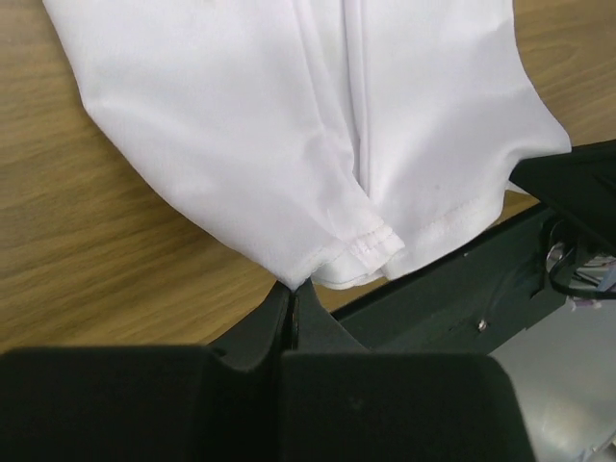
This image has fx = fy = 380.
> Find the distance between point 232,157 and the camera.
16.0 centimetres
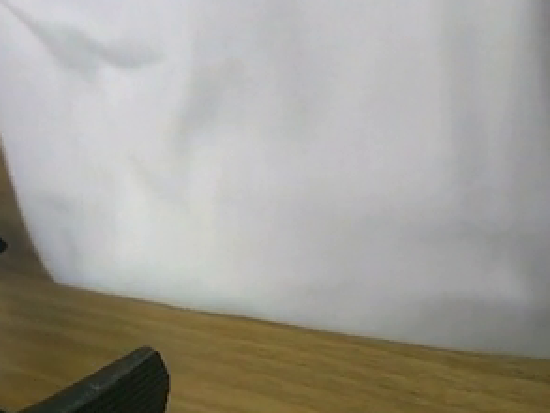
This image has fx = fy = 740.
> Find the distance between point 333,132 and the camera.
19.9 centimetres
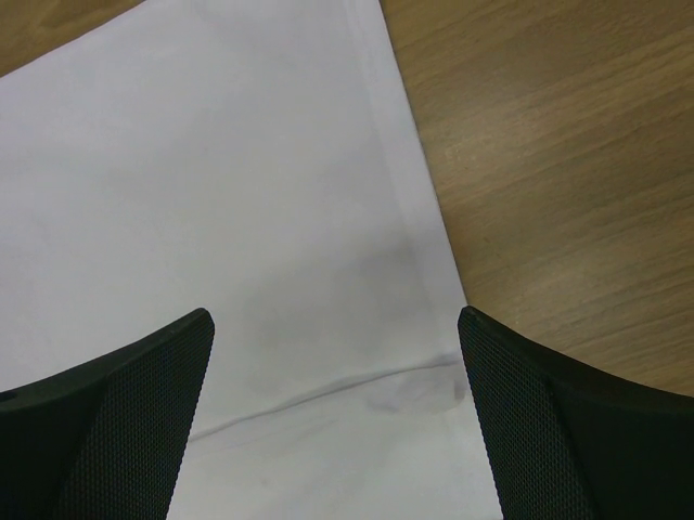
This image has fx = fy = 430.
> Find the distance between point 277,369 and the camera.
25.7 centimetres
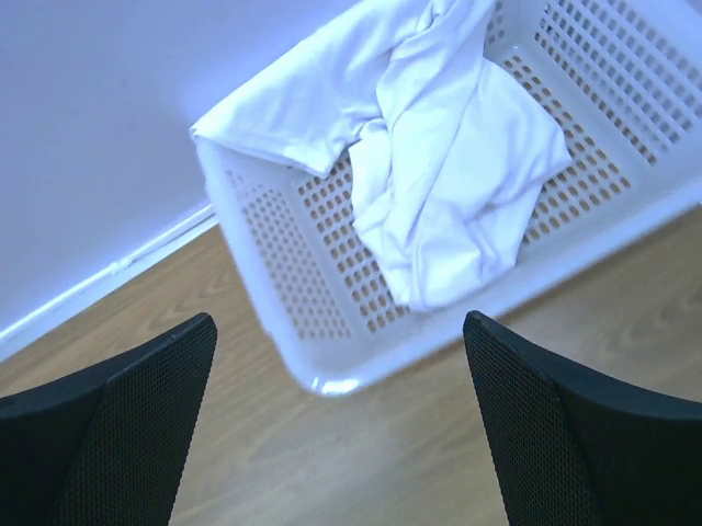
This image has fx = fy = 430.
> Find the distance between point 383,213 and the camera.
38.6 centimetres
